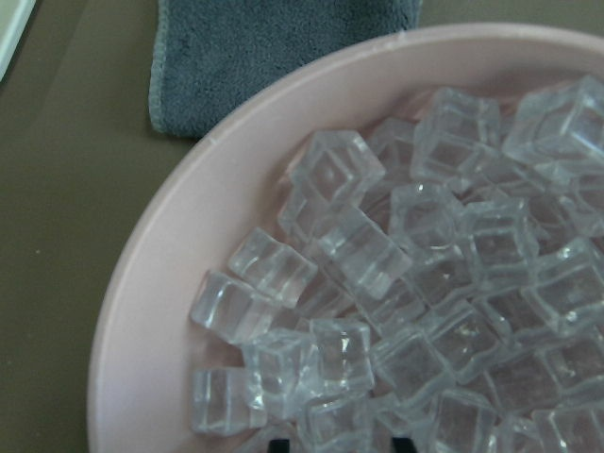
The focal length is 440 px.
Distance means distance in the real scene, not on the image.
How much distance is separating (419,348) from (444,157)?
69 millimetres

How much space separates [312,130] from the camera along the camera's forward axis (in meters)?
0.166

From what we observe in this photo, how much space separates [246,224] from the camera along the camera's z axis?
0.573 ft

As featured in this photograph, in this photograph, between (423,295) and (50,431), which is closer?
(423,295)

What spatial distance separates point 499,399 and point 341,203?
0.084 m

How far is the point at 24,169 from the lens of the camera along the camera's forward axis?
0.212 metres

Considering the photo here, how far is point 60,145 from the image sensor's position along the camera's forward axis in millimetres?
213

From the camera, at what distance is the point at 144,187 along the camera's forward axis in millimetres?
214

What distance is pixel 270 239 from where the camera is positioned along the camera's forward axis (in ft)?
0.563

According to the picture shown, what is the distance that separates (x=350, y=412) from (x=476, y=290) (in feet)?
0.187

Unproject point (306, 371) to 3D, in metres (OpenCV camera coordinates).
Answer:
(0.001, 0.049, 0.146)

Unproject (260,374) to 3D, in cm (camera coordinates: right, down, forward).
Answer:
(-1.5, 5.1, 14.9)

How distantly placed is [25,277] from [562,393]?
0.746ft

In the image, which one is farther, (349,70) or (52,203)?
(52,203)

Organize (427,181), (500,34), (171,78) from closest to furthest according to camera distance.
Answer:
(500,34), (427,181), (171,78)

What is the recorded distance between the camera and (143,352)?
0.142m

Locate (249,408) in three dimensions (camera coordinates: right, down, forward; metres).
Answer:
(-0.020, 0.068, 0.162)

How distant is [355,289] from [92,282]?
134 millimetres

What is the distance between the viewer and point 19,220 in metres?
0.211

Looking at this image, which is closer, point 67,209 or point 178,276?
point 178,276

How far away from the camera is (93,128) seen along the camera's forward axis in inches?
8.44

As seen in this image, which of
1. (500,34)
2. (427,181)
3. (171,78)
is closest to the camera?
(500,34)

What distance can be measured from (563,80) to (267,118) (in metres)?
0.097
